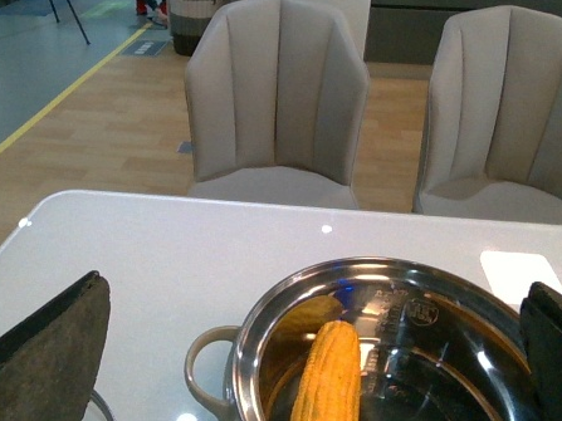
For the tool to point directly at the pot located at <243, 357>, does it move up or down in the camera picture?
down
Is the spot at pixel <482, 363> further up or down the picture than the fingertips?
down
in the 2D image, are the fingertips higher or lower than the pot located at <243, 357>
higher
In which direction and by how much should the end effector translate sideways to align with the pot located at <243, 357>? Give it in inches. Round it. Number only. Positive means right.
-1
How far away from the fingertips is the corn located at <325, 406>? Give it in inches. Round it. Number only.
11
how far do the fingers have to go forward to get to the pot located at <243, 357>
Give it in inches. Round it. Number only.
7
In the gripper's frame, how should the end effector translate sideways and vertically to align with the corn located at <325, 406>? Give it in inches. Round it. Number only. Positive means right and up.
(1, -10)
